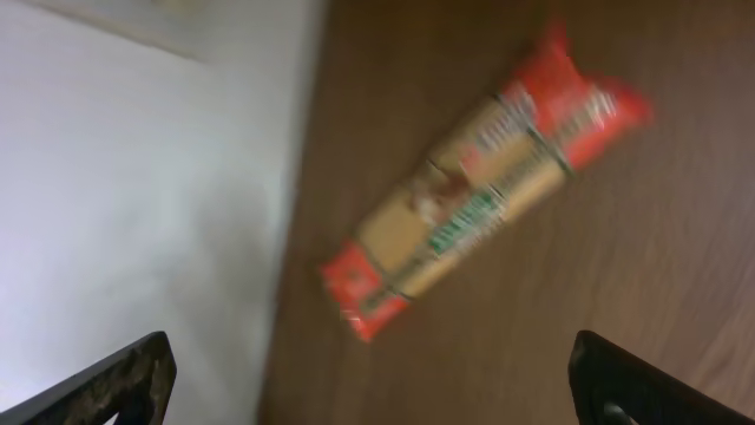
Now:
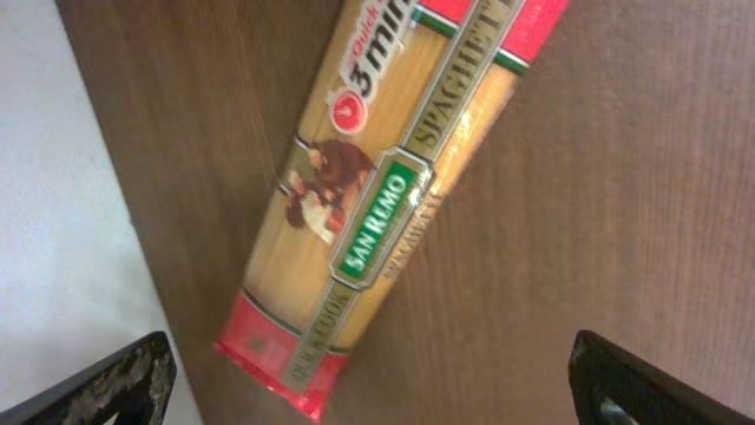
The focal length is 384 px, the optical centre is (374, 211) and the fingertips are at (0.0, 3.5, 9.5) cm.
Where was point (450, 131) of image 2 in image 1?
[519, 187]
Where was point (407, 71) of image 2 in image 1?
[511, 151]
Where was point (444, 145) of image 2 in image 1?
[515, 193]
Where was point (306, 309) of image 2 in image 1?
[395, 262]
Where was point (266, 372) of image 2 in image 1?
[350, 297]
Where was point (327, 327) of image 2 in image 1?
[403, 278]
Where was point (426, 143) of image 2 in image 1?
[506, 188]
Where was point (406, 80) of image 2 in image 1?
[507, 154]
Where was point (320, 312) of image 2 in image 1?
[404, 266]
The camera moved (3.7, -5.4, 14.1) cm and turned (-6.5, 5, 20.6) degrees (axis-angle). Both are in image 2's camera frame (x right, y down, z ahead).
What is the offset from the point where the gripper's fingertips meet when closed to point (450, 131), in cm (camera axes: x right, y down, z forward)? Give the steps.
Same point in image 1: (519, 187)
Lens distortion: small
Corrected for the turn = (519, 187) rotated by (6.5, -5, -20.6) degrees = (460, 101)
Parallax in y = 101 − 131 = -30 px
Pixels from centre = 101 − 211 = -110 px
Depth = (focal length × move down − pixels from centre × move ahead) / parallax = (384 × (-5.4) − (-110) × 14.1) / (-30) = (-2073.6 − (-1551)) / (-30) = -522.6 / (-30) = 17.4 cm
Right of the camera = (x − centre x) × depth / focal length = (450 − 374) × 17.4 / 384 = 3.4 cm
Down from the camera = (y − centre y) × depth / focal length = (131 − 211) × 17.4 / 384 = -3.6 cm
Offset = (right, down, depth) − fingertips = (3.4, -3.6, 17.4) − (0.0, 3.5, 9.5) = (3.4, -7.1, 7.9) cm
Between the fingers? no
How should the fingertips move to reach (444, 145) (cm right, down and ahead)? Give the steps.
Same point in image 1: (515, 193)
Lens distortion: small
Corrected for the turn = (515, 193) rotated by (6.5, -5, -20.6) degrees = (458, 108)
Parallax in y = 108 − 145 = -37 px
Pixels from centre = 108 − 211 = -103 px
Depth = (focal length × move down − pixels from centre × move ahead) / parallax = (384 × (-5.4) − (-103) × 14.1) / (-37) = (-2073.6 − (-1452.3)) / (-37) = -621.3 / (-37) = 16.8 cm
Right of the camera = (x − centre x) × depth / focal length = (444 − 374) × 16.8 / 384 = 3.1 cm
Down from the camera = (y − centre y) × depth / focal length = (145 − 211) × 16.8 / 384 = -2.9 cm
Offset = (right, down, depth) − fingertips = (3.1, -2.9, 16.8) − (0.0, 3.5, 9.5) = (3.1, -6.4, 7.3) cm
Between the fingers? no
